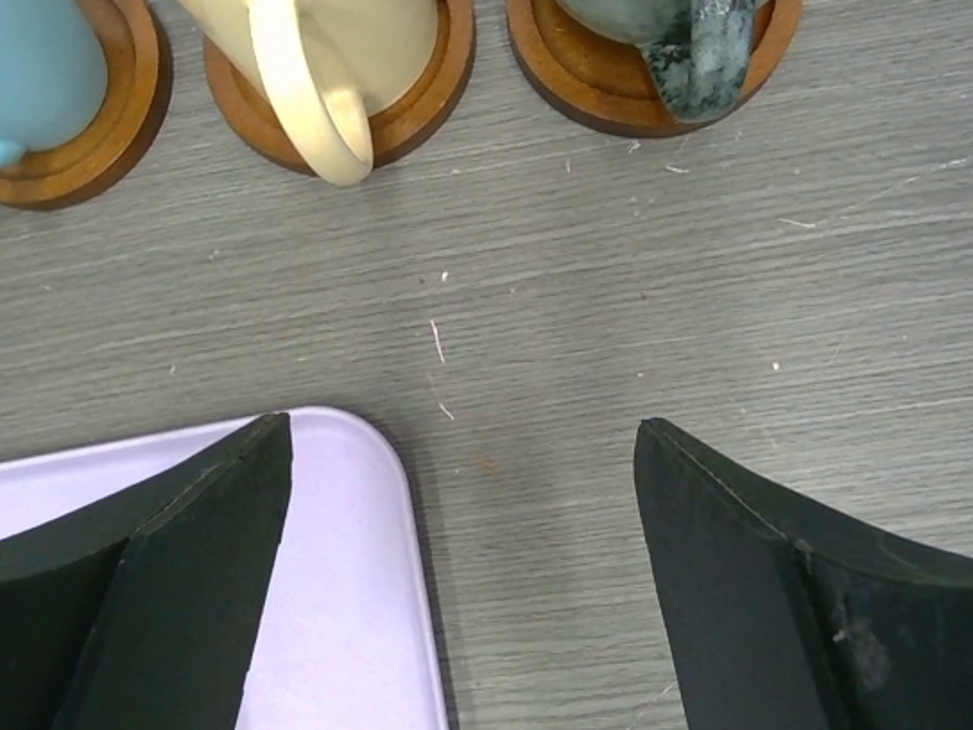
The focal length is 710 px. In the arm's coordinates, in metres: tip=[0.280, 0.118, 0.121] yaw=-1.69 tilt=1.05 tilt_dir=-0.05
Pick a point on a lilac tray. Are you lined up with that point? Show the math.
Lilac tray: pixel (343, 686)
Going straight down, the gripper lands at: (505, 450)
Gap right in the image ≈ -0.060 m
Gap up in the image ≈ -0.083 m
Image right, in the arm's axes = (cos(yaw), sin(yaw)) = (cos(-1.69), sin(-1.69)) = (-0.119, -0.993)
Image up, in the arm's axes = (-sin(yaw), cos(yaw)) = (0.993, -0.119)
Move = gap right × image right + gap up × image up = -0.060 × (-0.119, -0.993) + (-0.083) × (0.993, -0.119) = (-0.075, 0.069) m
Goal = tip + move = (0.280, 0.118) + (-0.075, 0.069) = (0.205, 0.187) m
Length of the move = √((-0.075)² + 0.069²) = 0.102 m
Lined up (within 0.02 m)? 0.102 ≥ 0.02, so no
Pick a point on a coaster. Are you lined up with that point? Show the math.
Coaster: pixel (590, 76)
Going straight down, the gripper lands at: (505, 450)
Gap right in the image ≈ 0.035 m
Gap up in the image ≈ 0.137 m
Image right, in the arm's axes = (cos(yaw), sin(yaw)) = (cos(-1.69), sin(-1.69)) = (-0.119, -0.993)
Image up, in the arm's axes = (-sin(yaw), cos(yaw)) = (0.993, -0.119)
Move = gap right × image right + gap up × image up = 0.035 × (-0.119, -0.993) + 0.137 × (0.993, -0.119) = (0.132, -0.051) m
Goal = tip + move = (0.280, 0.118) + (0.132, -0.051) = (0.412, 0.067) m
Length of the move = √(0.132² + (-0.051)²) = 0.142 m
Lined up (within 0.02 m)? 0.142 ≥ 0.02, so no
